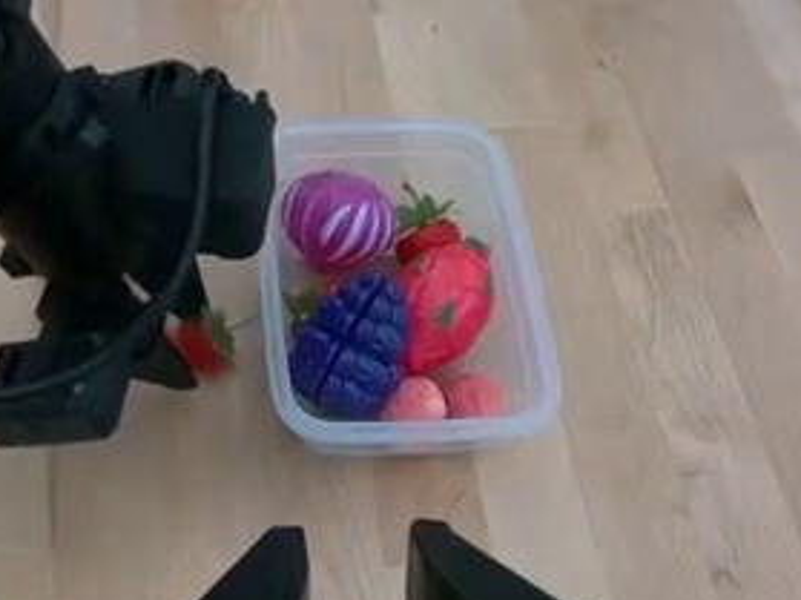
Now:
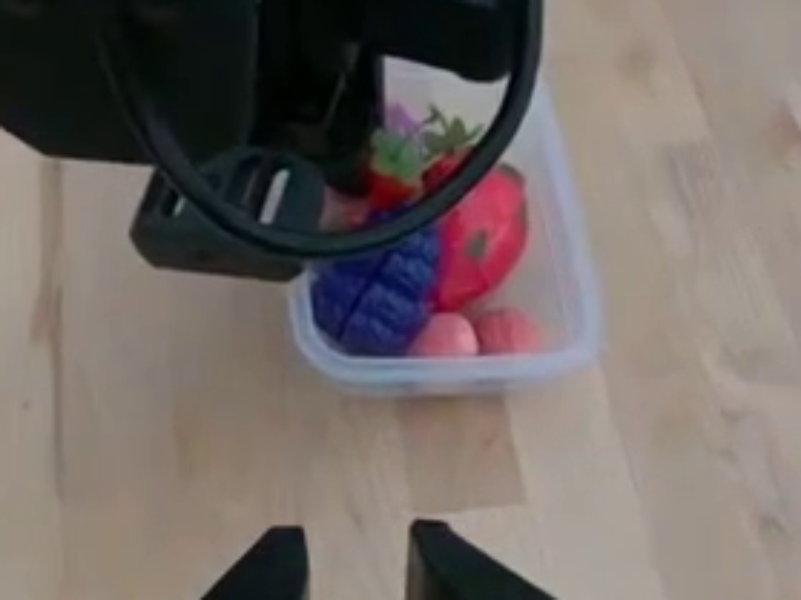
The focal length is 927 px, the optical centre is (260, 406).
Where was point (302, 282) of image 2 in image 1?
[281, 352]
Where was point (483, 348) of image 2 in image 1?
[451, 412]
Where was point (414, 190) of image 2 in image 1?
[388, 260]
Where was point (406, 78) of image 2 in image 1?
[378, 157]
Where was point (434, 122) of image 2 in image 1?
[407, 198]
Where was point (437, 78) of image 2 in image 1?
[407, 156]
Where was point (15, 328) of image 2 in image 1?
hidden
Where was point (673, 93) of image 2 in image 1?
[632, 167]
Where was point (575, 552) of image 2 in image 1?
out of view
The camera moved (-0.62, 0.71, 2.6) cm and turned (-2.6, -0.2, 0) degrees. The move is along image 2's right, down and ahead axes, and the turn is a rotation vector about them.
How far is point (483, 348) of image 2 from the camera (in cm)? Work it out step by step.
In image 1: (451, 412)
Lens distortion: small
With the camera's turn undone = (451, 412) rotated by (2.6, 0.2, 0) degrees = (455, 370)
Disparity in x = 455 - 483 = -28 px
Pixels from centre = 455 - 260 = 195 px
Depth = (focal length × move right - pixels from centre × move ahead) / disparity = (927 × (-0.62) - 195 × 2.6) / (-28) = (-574.74 - 507) / (-28) = -1081.74 / (-28) = 38.6 cm
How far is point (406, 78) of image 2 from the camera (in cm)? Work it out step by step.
In image 1: (378, 157)
Lens distortion: small
With the camera's turn undone = (378, 157) rotated by (2.6, 0.2, 0) degrees = (383, 111)
Disparity in y = 111 - 78 = 33 px
Pixels from centre = 111 - 406 = -295 px
Depth = (focal length × move down - pixels from centre × move ahead) / disparity = (927 × 0.71 - (-295) × 2.6) / 33 = (658.17 - (-767)) / 33 = 1425.17 / 33 = 43.2 cm
